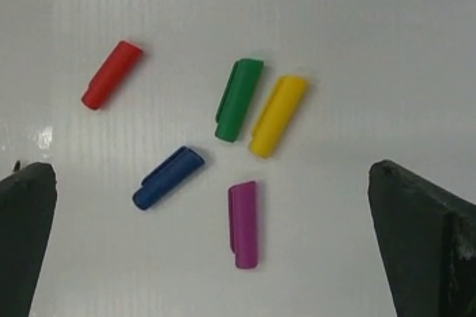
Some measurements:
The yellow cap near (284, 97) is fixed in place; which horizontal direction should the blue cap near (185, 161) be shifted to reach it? Right.
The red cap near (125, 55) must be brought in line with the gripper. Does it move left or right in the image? Right.
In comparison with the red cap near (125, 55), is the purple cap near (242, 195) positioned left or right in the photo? Right.
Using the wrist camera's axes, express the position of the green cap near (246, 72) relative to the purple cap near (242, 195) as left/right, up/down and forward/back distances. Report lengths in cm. 0.2 centimetres right, then 5.8 centimetres up, then 0.0 centimetres back.
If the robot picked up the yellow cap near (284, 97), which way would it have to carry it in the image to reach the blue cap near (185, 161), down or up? Down.
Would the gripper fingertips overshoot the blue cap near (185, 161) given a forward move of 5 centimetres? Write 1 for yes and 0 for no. 0
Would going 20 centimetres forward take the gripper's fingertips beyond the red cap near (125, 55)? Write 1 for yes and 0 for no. 1
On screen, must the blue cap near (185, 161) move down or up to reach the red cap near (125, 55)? Up.
